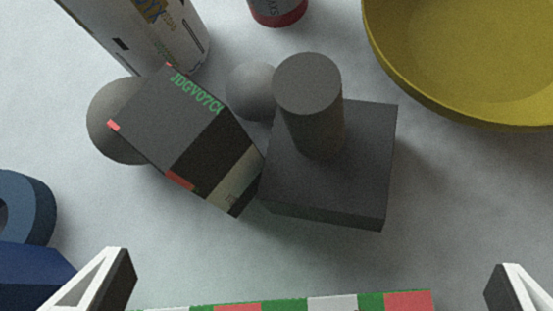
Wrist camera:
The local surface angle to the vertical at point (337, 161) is 89°.
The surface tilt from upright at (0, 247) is 0°.
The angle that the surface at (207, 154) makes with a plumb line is 0°.
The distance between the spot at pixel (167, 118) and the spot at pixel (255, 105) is 3.3 inches.
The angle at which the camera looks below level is 69°.
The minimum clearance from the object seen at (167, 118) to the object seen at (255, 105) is 0.5 inches.
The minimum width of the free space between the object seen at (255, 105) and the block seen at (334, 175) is 0.2 inches.
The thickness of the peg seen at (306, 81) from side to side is 1.1 inches.
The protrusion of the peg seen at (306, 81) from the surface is 2.4 inches.
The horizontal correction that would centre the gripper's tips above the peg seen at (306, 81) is 2.9 inches.
